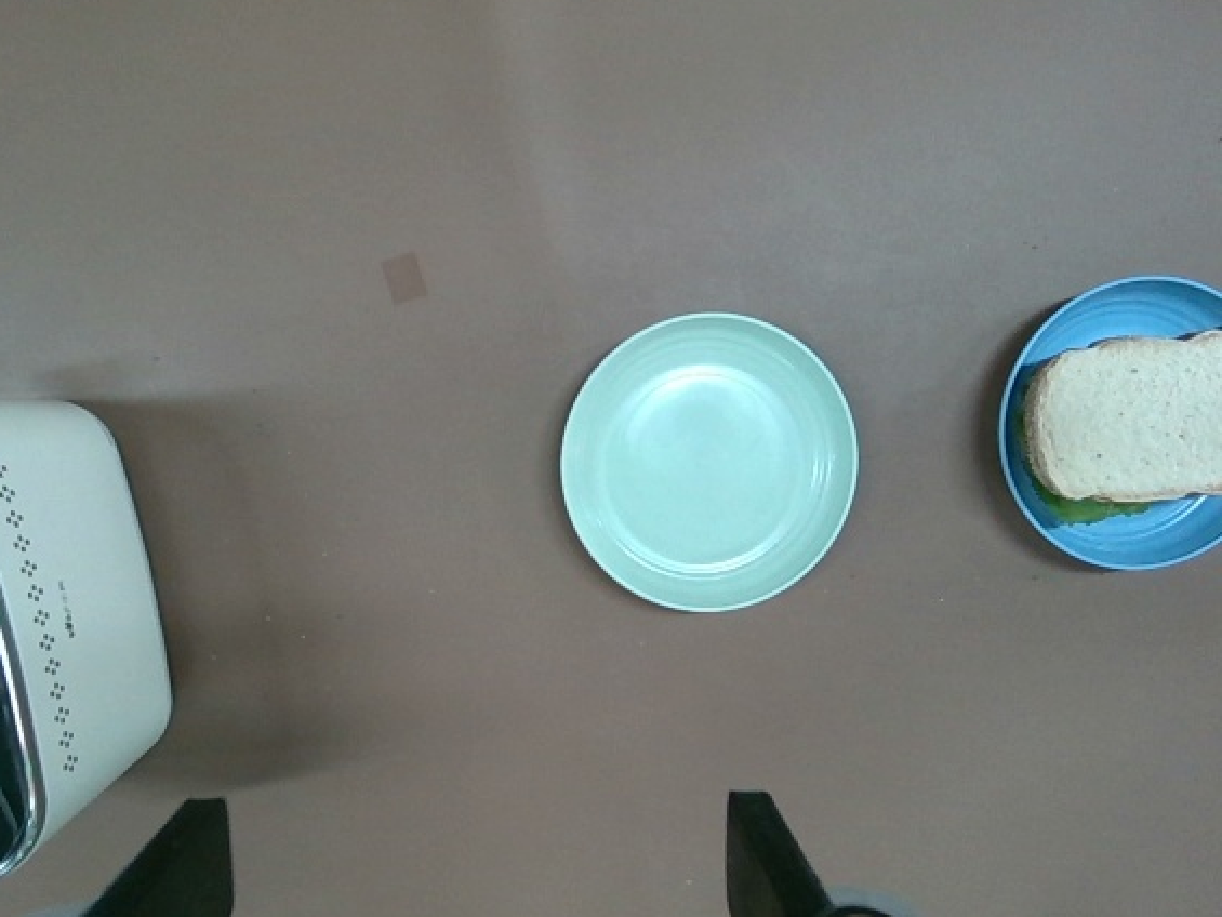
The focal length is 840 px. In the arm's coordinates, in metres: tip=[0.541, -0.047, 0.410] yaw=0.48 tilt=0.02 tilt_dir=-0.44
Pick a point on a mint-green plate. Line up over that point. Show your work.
Mint-green plate: at (710, 433)
Going straight down, the gripper lands at: (516, 522)
Offset right in the image ≈ 0.135 m
Offset up in the image ≈ 0.058 m
Image right, in the arm's axes = (cos(yaw), sin(yaw)) = (cos(0.48), sin(0.48)) = (0.887, 0.462)
Image up, in the arm's axes = (-sin(yaw), cos(yaw)) = (-0.462, 0.887)
Move = offset right × image right + offset up × image up = 0.135 × (0.887, 0.462) + 0.058 × (-0.462, 0.887) = (0.093, 0.114) m
New position = tip + move = (0.541, -0.047) + (0.093, 0.114) = (0.634, 0.067) m
Length of the move = √(0.093² + 0.114²) = 0.147 m
Lined up already (within 0.02 m)? 0.147 ≥ 0.02, so no
